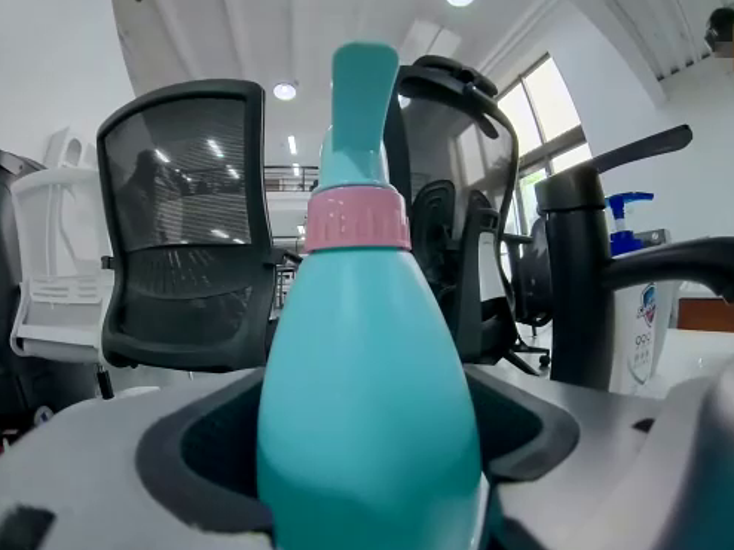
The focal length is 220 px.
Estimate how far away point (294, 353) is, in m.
0.074
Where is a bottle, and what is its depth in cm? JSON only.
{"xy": [369, 370], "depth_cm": 6.8}
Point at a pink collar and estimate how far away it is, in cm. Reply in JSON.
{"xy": [355, 219], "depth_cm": 8.3}
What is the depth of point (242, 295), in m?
0.435
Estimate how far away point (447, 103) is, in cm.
46.3
